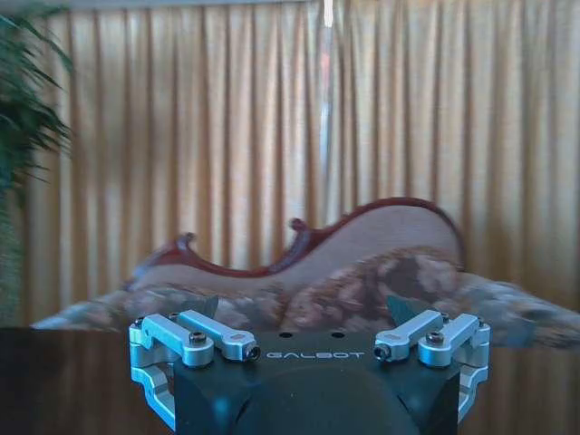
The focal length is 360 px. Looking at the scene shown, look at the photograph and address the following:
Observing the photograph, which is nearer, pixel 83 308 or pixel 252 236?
pixel 83 308

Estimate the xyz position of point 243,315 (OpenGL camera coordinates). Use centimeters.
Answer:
(-18.3, -40.9, -151.2)

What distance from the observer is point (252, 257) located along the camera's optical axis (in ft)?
7.618

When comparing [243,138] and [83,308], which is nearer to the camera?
[83,308]

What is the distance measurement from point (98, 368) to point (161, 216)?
6.596 ft

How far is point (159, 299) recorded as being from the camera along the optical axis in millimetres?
1532

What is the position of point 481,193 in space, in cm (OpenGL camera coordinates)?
(123.1, 16.7, -222.0)

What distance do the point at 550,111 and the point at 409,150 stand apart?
88.6 centimetres

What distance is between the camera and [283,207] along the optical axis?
2.303m

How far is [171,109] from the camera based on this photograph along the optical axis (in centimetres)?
234.4

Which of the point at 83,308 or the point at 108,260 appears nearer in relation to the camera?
the point at 83,308

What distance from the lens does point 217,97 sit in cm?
231.4

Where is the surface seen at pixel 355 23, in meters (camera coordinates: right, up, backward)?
(0.445, 1.263, -2.255)

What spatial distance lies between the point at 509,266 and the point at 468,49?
4.541 ft

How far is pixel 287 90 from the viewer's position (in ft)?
7.457

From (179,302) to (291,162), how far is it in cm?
114.6

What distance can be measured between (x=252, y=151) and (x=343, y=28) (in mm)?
977

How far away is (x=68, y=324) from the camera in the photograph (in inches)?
51.55

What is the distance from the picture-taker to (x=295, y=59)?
2.260 meters

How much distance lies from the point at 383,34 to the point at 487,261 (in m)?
1.583

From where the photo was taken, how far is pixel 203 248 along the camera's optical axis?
2337 mm
